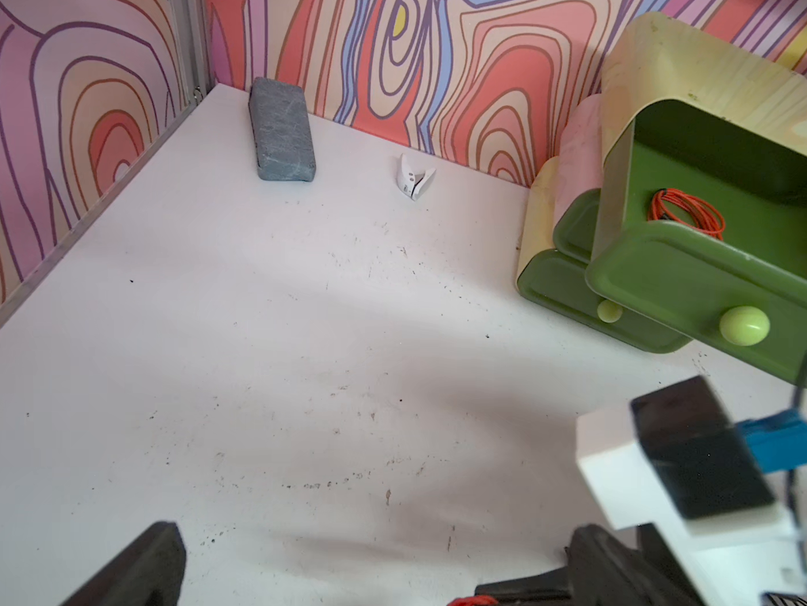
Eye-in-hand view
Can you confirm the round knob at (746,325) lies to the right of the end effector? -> Yes.
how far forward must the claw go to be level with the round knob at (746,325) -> 153 millimetres.
